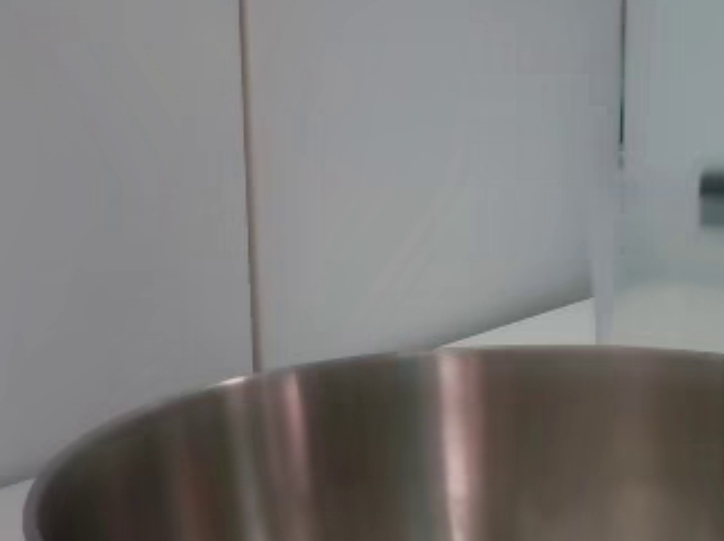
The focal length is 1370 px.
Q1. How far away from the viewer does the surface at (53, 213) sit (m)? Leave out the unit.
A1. 0.582

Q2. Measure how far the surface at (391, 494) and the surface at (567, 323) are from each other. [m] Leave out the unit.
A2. 0.502

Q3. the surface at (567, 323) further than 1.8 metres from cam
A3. no

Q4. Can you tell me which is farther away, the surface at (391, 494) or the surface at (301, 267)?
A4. surface at (301, 267)

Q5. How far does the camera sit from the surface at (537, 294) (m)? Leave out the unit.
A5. 0.909

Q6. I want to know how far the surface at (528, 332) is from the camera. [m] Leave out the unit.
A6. 0.837

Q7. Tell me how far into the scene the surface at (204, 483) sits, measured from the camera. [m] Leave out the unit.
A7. 0.345

